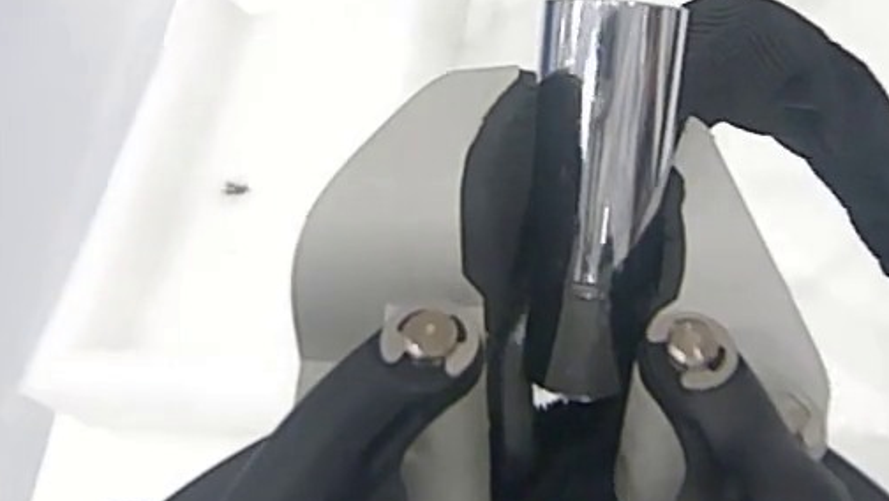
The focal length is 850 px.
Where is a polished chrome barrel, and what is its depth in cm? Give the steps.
Pixel: (609, 69)
Opposite edges: (587, 397), (615, 1)
Size in pixels = √((615 - 587)² + (397 - 1)²) = 397 px
Physical size ≈ 4.9 cm
Depth = focal length × physical size / size in pixels = 850 × 4.9 / 397 = 10.5 cm
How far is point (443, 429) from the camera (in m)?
0.08
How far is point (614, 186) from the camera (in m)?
0.10
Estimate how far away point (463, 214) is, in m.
0.09
